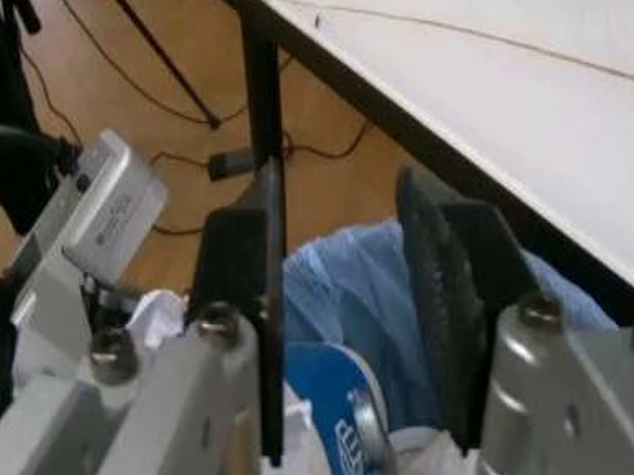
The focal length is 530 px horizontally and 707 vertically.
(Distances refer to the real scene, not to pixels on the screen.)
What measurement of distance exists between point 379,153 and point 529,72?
3.792 ft

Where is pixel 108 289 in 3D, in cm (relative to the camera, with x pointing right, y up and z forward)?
(-8.8, -1.6, 22.0)

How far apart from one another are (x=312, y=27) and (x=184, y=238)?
1.05m

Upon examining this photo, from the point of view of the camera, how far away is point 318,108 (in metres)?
1.62

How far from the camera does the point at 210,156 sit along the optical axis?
58.97 inches

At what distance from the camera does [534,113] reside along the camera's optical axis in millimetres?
301

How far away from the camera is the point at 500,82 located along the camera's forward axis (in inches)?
12.57

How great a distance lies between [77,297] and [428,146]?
20.5cm

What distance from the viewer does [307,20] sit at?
39.8 cm

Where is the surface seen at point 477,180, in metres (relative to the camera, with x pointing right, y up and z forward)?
(0.087, 0.023, 0.297)

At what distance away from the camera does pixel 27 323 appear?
0.638 ft

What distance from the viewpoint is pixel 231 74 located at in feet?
5.66

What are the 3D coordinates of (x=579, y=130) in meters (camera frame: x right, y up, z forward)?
(0.138, 0.043, 0.289)

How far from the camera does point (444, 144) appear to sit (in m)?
0.31

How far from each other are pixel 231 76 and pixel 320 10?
1373 mm

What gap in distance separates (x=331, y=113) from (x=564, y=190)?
1351 mm

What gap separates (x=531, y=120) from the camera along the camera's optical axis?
29.9cm
